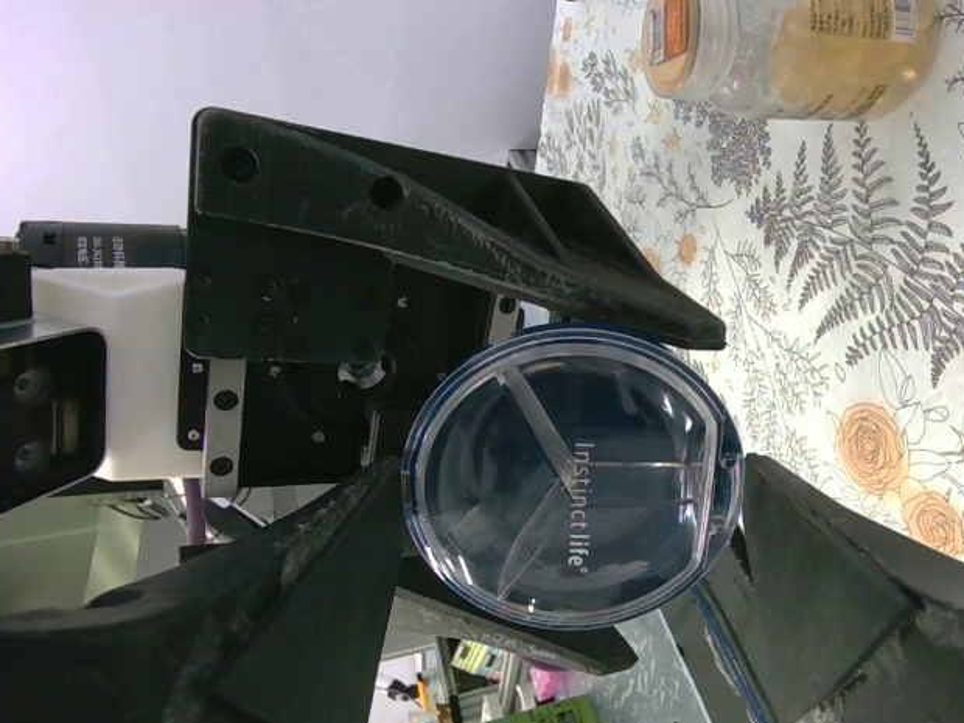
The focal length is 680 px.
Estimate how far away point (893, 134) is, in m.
0.256
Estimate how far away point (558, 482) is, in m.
0.144
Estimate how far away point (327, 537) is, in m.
0.097
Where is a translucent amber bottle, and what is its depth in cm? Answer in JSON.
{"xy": [771, 58], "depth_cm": 21.7}
